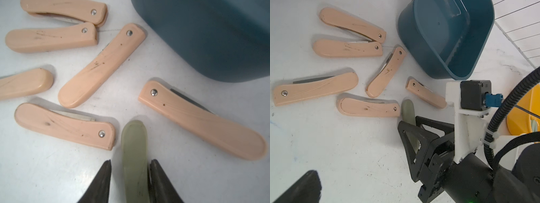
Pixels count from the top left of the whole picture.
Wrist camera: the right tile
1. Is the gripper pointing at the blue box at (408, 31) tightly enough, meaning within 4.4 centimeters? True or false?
true
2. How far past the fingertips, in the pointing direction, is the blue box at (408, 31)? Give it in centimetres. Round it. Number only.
22
